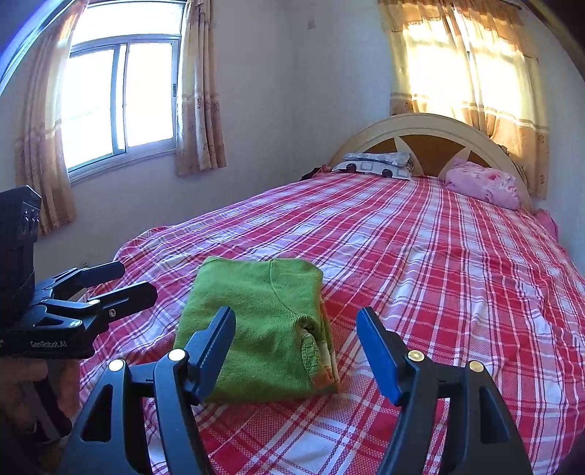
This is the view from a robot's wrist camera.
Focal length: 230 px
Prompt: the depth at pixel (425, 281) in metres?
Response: 0.387

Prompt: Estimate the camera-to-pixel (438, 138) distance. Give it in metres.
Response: 1.311

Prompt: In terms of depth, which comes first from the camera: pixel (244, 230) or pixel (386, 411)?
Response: pixel (386, 411)

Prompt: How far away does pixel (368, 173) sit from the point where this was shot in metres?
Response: 1.457

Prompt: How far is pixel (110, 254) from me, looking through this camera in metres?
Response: 1.077

